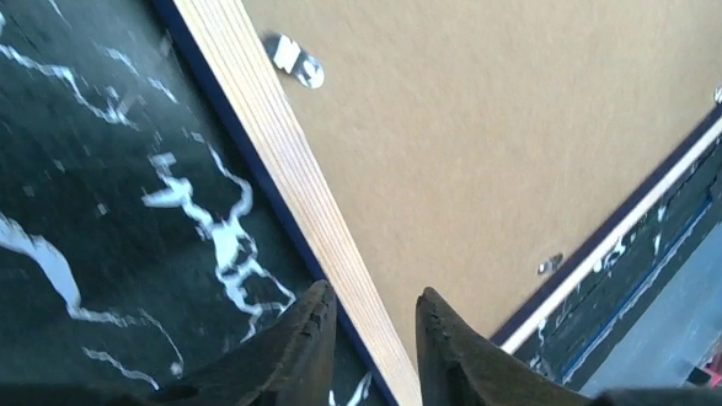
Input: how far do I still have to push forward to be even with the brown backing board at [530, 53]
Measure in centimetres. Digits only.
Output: 11.2
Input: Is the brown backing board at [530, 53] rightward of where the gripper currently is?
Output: yes
